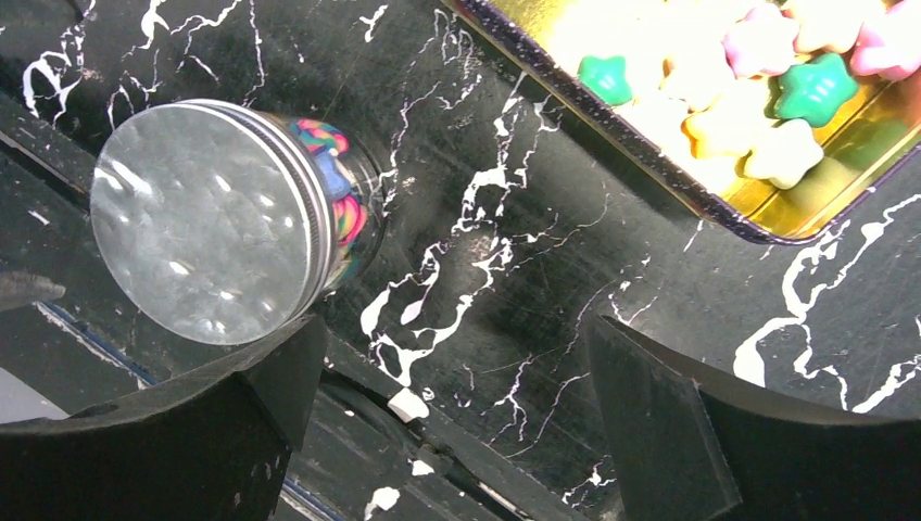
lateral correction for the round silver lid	left
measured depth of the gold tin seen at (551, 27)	18.0 cm
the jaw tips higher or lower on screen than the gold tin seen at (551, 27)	lower
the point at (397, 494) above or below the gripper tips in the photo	below
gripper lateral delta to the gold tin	3.8 cm right
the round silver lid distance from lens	15.5 cm
